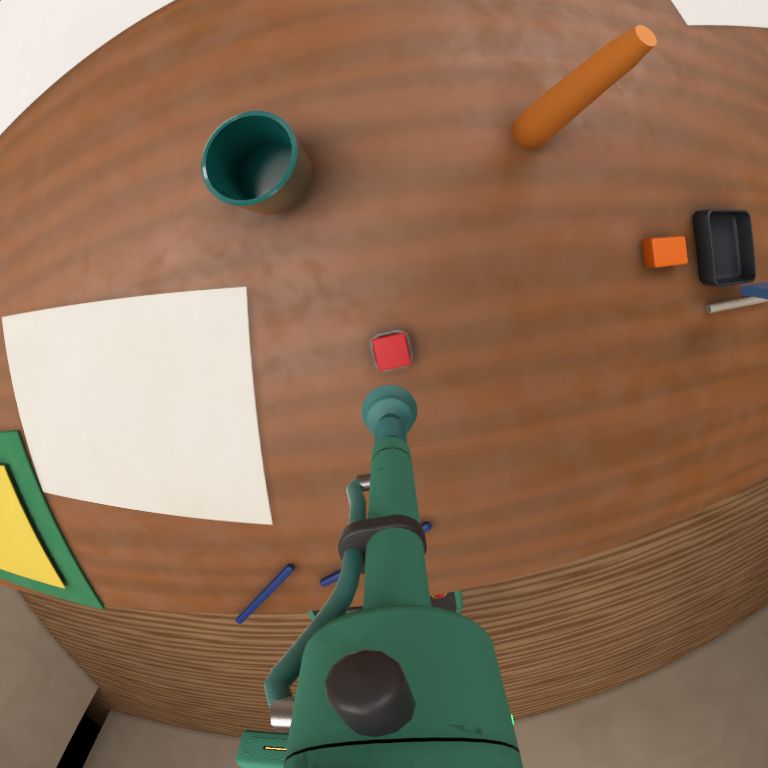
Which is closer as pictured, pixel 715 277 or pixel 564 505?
pixel 715 277

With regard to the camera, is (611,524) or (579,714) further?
(579,714)

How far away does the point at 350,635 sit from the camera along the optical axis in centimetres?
6.3

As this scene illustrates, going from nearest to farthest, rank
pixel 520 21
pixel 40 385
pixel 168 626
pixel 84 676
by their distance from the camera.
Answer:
pixel 520 21 < pixel 40 385 < pixel 168 626 < pixel 84 676

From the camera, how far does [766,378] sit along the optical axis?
36.7 centimetres

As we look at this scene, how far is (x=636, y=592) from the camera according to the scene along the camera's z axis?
4.770 ft

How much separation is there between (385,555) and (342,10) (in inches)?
17.50

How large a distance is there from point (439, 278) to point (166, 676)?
2707 mm

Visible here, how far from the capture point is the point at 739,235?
0.307 m

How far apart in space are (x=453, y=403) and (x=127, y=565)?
20.13 inches

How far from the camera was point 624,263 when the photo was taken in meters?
0.333

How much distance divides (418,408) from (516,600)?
4.830 feet

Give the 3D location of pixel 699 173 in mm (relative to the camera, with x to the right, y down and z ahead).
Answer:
(358, -239, 298)

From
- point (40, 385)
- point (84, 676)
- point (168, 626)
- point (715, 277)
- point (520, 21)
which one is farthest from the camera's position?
point (84, 676)

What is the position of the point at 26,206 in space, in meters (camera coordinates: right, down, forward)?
(-0.438, -0.218, 0.303)

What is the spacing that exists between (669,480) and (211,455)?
55.7cm

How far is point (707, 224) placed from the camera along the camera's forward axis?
0.290 metres

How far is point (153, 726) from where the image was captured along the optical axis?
1917 millimetres

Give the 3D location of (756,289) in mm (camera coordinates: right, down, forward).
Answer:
(359, -91, 250)

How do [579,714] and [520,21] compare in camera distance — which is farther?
[579,714]

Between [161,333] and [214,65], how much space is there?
28.2 centimetres

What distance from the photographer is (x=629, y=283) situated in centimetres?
33.8

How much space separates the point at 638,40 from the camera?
0.115 metres
